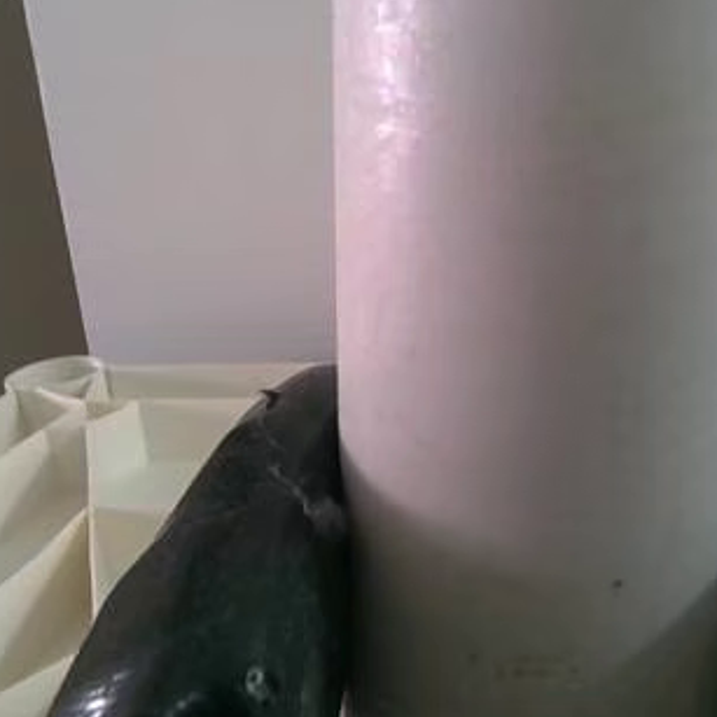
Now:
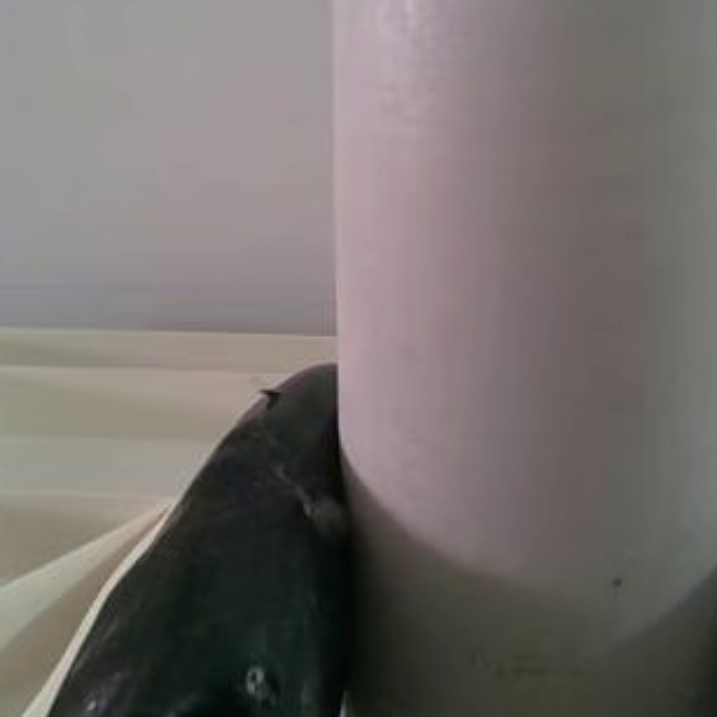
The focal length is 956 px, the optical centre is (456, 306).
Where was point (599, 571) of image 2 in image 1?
moved
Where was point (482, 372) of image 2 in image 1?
moved
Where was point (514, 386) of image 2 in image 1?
moved
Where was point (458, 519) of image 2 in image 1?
moved
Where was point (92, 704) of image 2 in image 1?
on the gripper
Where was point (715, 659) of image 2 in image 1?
on the gripper
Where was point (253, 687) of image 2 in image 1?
on the gripper
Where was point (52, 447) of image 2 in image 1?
hidden
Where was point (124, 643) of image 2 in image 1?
on the gripper
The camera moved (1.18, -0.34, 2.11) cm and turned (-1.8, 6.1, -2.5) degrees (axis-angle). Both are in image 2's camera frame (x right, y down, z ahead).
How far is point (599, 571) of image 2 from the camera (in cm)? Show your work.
Same point in image 1: it moved, so can't triangulate
Estimated depth ≈ 6.4 cm
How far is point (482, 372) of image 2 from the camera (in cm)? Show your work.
Same point in image 1: it moved, so can't triangulate
Estimated depth ≈ 6.2 cm
